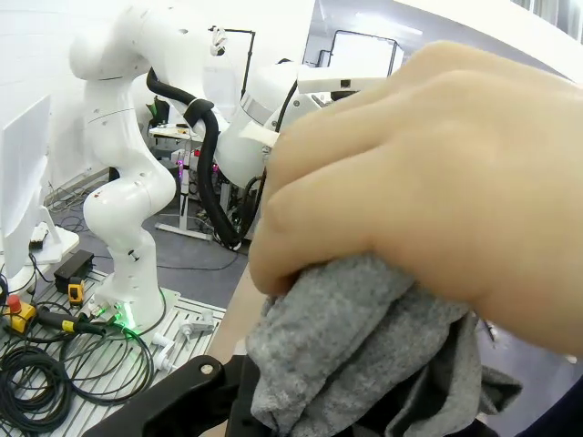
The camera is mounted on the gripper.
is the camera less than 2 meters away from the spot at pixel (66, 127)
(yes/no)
no
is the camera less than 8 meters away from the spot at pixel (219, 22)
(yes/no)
yes
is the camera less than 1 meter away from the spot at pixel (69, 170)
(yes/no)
no
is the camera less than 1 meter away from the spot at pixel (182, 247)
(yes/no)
no
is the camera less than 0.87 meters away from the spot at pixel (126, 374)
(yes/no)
yes
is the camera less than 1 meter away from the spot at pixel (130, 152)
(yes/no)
yes
